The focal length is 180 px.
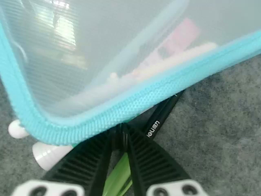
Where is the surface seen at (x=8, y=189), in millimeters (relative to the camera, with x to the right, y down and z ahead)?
(-85, 62, 124)

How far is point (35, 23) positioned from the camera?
0.13 m

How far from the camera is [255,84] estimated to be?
0.15m

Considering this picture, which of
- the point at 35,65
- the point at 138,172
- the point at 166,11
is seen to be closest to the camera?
the point at 138,172

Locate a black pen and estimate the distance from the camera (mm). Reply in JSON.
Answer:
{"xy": [164, 115], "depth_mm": 136}

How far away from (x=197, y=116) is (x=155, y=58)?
5.5 cm

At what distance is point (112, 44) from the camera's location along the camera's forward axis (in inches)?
5.30

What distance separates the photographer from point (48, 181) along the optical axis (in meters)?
0.08

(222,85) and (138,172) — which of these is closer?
(138,172)

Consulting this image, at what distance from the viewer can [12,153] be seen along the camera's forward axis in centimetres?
12.6

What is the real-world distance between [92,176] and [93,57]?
8.0 cm

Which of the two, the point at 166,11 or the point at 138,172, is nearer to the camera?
the point at 138,172

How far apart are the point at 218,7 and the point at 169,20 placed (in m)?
0.04

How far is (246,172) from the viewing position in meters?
0.14

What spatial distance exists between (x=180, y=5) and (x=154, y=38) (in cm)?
3.7

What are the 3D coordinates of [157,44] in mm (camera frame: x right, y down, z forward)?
(18, -42, 141)

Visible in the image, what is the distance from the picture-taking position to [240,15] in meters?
0.16

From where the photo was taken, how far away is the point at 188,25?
149 millimetres
